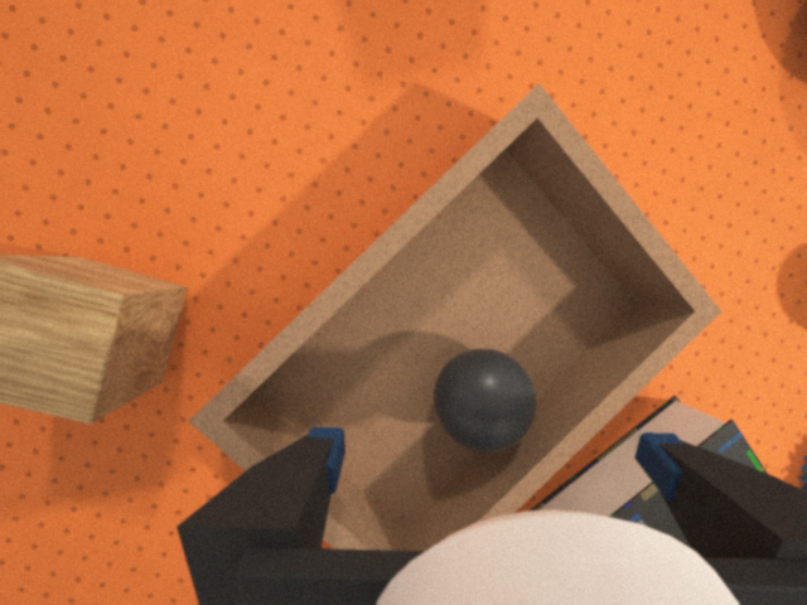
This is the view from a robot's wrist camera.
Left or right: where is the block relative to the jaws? Left
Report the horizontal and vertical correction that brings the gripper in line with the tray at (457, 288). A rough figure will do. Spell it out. Left: one centimetre, then up: three centimetres
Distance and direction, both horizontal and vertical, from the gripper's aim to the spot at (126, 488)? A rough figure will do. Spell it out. Left: fifteen centimetres, then down: five centimetres
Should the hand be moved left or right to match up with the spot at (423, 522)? Left
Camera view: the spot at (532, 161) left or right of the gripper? Right
